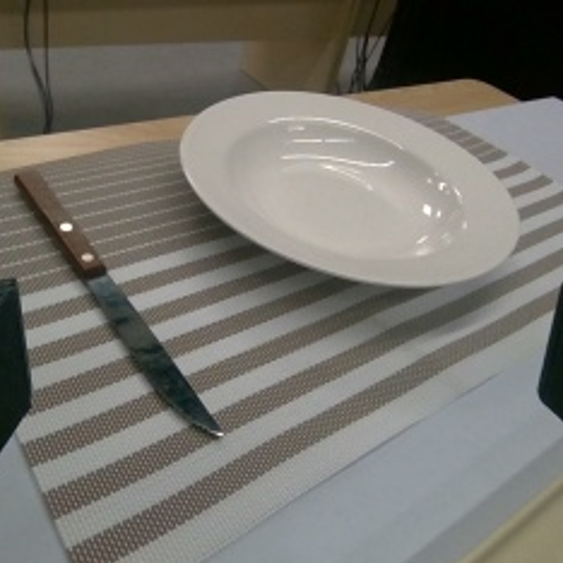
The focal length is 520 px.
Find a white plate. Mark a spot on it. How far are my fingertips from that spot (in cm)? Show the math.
Where the fingertips would meet: at (275, 298), depth ≈ 11.2 cm
White plate: at (328, 176), depth ≈ 37.3 cm
Ahead = object depth - fingertip depth = 37.3 - 11.2 = 26.1 cm
Right of the fingertips ≈ 6.1 cm
Down from the fingertips ≈ -8.2 cm
Distance = √(ahead² + right² + down²) = √(26.1² + 6.1² + (-8.2)²) = 28.0 cm
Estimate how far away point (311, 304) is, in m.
0.286
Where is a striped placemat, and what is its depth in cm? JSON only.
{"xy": [323, 357], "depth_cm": 26.0}
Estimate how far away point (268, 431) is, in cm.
22.4
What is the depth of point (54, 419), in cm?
21.3
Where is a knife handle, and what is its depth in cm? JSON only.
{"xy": [80, 256], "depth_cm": 27.4}
